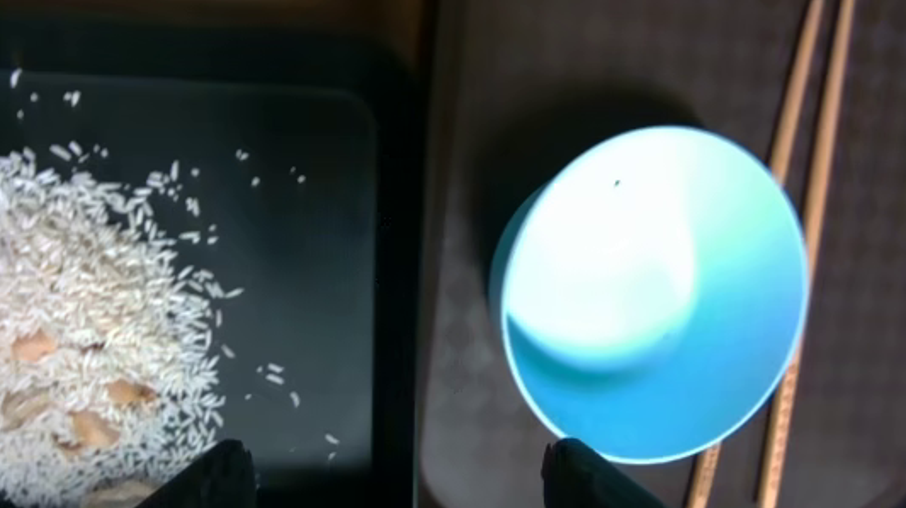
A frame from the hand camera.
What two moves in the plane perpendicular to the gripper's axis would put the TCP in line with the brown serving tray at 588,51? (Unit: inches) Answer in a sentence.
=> Aligning the claw with the brown serving tray at 588,51 in the gripper's own frame takes 3.2 inches right and 2.1 inches up.
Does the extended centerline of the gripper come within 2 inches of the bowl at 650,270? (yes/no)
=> no
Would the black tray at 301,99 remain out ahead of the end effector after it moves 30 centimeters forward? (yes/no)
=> no
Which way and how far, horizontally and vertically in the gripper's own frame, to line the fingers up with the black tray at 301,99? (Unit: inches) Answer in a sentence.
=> The alignment correction needed for the black tray at 301,99 in the gripper frame is 1.4 inches left and 1.6 inches up.
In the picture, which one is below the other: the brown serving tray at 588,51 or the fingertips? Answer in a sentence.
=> The fingertips appear below the brown serving tray at 588,51 in the picture.
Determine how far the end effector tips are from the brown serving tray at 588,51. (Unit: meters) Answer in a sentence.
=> The brown serving tray at 588,51 lies roughly 0.198 meters from the fingertips.
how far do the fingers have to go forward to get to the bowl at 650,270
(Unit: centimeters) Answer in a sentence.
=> The axial distance from the jaws to the bowl at 650,270 is 14.6 centimeters.
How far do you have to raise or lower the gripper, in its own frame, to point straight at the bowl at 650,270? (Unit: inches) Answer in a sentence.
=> The up/down move of the end effector in its own frame that lines it up with the bowl at 650,270 is 1.3 inches down.
